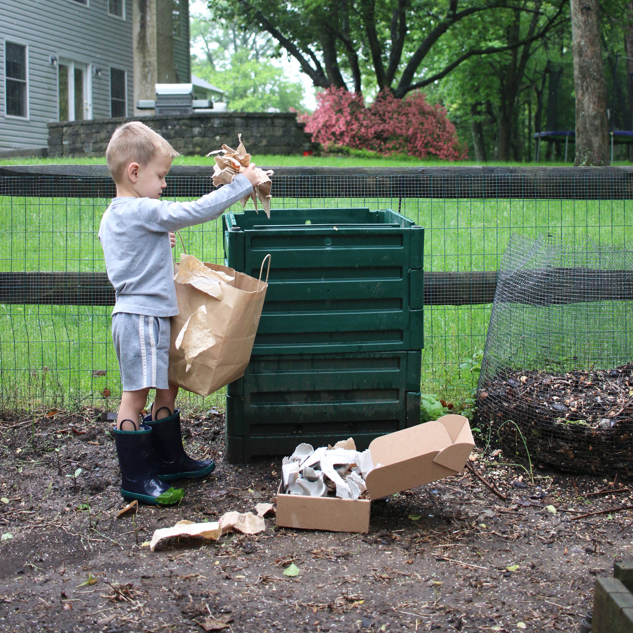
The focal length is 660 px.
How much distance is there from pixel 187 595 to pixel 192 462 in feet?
3.52

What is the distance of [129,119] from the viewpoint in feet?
40.1

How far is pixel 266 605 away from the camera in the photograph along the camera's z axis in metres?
2.09

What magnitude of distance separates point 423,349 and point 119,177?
2.18 m

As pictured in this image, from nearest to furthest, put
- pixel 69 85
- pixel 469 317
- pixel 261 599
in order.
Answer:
pixel 261 599, pixel 469 317, pixel 69 85

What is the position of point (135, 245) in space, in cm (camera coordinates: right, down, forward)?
(-75, -29, 272)

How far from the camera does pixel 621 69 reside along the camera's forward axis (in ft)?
72.9

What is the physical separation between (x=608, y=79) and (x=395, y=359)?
23.3 metres

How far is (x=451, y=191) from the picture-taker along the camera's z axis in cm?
413

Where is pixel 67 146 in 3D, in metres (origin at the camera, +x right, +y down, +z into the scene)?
(-5.15, -3.51, 13.57)

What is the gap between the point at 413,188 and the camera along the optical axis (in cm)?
412

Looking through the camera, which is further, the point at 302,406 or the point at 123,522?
the point at 302,406

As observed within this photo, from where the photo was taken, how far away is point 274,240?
3070 millimetres

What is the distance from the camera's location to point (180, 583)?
7.22ft

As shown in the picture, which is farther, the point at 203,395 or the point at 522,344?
the point at 522,344

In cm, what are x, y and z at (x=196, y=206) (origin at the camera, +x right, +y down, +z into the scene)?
(-49, -45, 267)

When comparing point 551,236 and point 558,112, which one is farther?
point 558,112

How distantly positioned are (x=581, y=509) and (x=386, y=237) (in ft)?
4.88

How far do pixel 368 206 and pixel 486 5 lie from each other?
14456 millimetres

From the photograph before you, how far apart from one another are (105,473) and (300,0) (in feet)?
55.4

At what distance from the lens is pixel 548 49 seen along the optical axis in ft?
93.6

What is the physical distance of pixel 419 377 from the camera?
10.6 feet

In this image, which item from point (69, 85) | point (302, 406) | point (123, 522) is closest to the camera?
point (123, 522)
